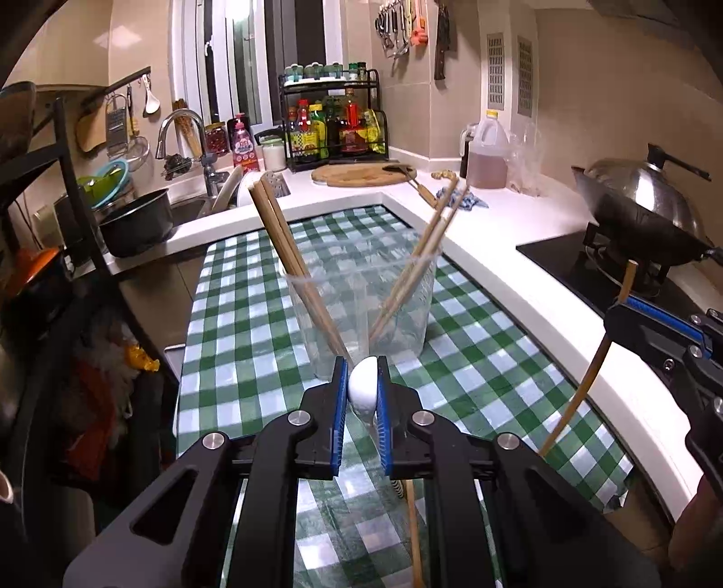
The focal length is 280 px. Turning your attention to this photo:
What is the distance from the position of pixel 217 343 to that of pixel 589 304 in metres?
0.565

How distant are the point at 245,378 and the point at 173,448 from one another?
0.634 m

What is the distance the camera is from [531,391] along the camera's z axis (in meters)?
0.282

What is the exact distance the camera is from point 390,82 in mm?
852

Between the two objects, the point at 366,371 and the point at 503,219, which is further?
the point at 503,219

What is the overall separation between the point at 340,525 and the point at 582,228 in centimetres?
79.4

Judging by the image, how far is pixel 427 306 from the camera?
30.5 cm

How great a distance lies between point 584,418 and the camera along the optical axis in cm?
23.5

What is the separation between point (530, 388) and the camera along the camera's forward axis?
0.286 metres

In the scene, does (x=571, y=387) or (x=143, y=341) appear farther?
(x=143, y=341)

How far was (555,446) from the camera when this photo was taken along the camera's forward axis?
219 millimetres

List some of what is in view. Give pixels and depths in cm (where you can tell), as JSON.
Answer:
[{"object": "green checked cloth", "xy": [235, 326], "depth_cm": 40.2}, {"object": "white spoon", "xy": [363, 391], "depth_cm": 11.1}, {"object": "loose chopstick", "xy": [414, 534]}, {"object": "cutting board", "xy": [362, 174], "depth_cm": 80.2}, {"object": "dark pot", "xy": [136, 222], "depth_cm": 46.6}, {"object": "clear plastic container", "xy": [362, 290]}]

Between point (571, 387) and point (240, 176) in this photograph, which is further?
point (240, 176)

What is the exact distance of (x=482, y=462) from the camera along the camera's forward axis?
64mm

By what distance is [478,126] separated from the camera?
0.666 metres

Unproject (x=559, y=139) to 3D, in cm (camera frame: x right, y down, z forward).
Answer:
(64.8, -50.7, 63.7)

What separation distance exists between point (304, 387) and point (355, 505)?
15.3 centimetres

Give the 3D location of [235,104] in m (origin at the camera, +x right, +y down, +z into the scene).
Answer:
(-0.569, -0.848, 0.937)
